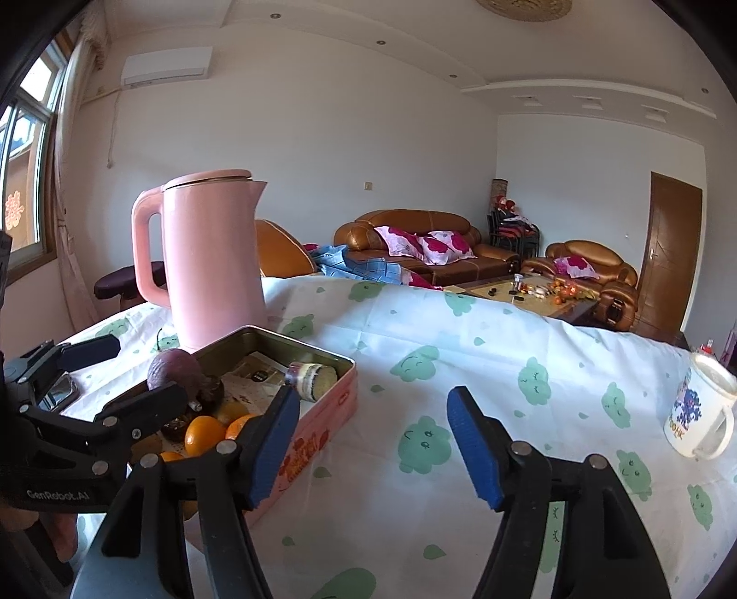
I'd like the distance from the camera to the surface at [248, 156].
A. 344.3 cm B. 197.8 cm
B. 197.8 cm
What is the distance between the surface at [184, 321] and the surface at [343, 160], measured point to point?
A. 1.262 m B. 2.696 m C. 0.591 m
B. 2.696 m
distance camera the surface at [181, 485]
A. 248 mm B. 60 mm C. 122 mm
B. 60 mm
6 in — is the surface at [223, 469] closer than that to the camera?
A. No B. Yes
B. Yes
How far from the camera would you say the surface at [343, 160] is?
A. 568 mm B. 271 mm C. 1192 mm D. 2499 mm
D. 2499 mm
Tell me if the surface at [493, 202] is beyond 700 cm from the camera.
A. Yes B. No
B. No
